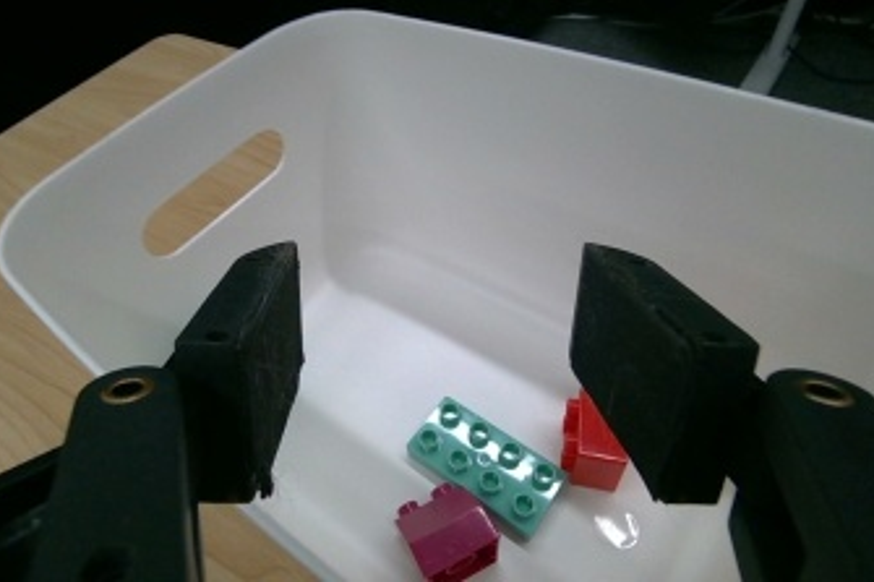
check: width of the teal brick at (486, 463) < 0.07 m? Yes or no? yes
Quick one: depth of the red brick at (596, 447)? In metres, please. roughly 0.23 m
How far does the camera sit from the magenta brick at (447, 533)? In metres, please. roughly 0.22 m
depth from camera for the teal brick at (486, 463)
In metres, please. roughly 0.25 m
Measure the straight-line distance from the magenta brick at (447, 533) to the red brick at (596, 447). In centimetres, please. roughly 7 cm
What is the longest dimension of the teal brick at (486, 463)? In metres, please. roughly 0.06 m
